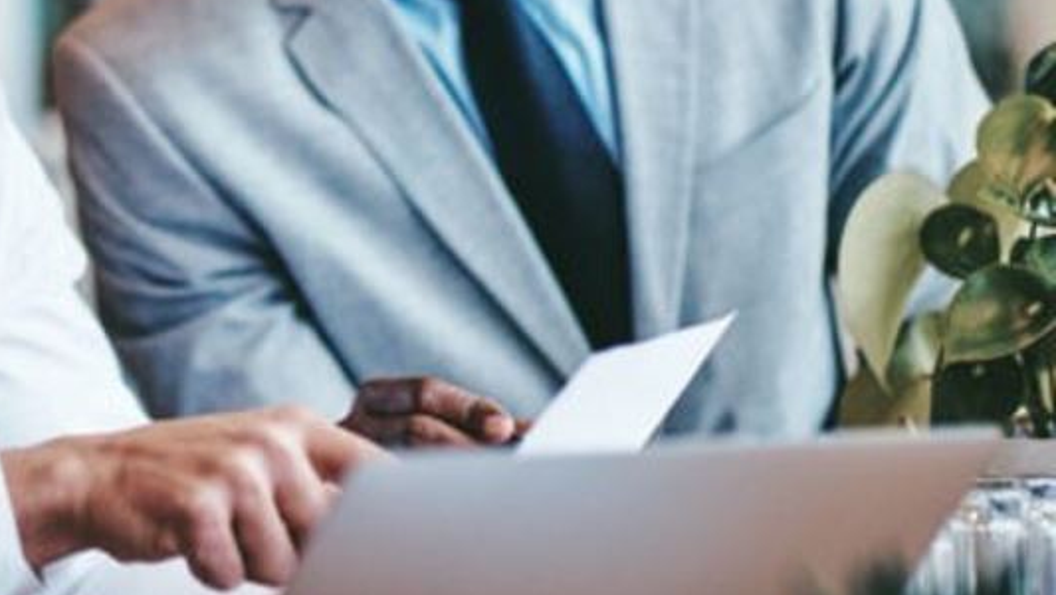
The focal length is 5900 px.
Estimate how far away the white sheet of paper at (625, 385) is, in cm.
199.4
